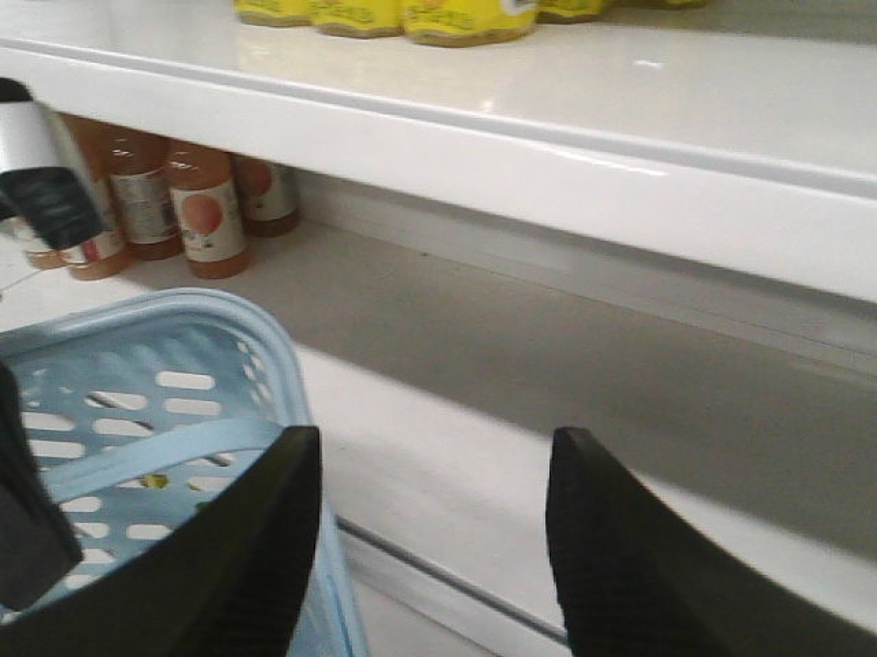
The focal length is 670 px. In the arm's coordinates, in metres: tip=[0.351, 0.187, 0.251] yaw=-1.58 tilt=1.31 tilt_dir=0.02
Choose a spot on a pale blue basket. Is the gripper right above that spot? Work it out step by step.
Pale blue basket: at (117, 375)
Where the gripper would land: below the image
Error right in the image ≈ -0.155 m
Error up in the image ≈ 0.156 m
Image right, in the arm's axes = (cos(yaw), sin(yaw)) = (cos(-1.58), sin(-1.58)) = (-0.009, -1.000)
Image up, in the arm's axes = (-sin(yaw), cos(yaw)) = (1.000, -0.009)
Move = error right × image right + error up × image up = -0.155 × (-0.009, -1.000) + 0.156 × (1.000, -0.009) = (0.157, 0.154) m
New position = tip + move = (0.351, 0.187) + (0.157, 0.154) = (0.508, 0.341) m
Length of the move = √(0.157² + 0.154²) = 0.220 m
Lined up (within 0.02 m)? 0.220 ≥ 0.02, so no
